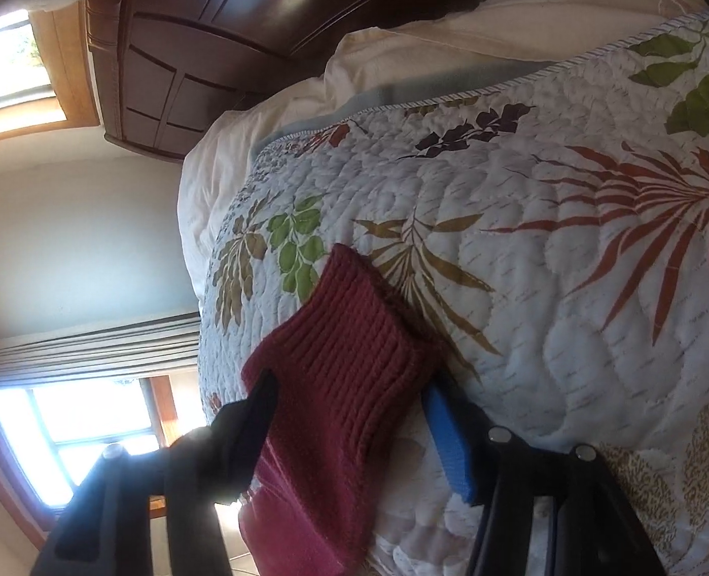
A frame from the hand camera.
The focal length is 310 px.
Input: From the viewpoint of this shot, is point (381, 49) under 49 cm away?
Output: yes
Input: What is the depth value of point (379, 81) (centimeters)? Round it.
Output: 30 cm
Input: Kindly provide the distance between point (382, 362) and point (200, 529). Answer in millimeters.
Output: 85 mm
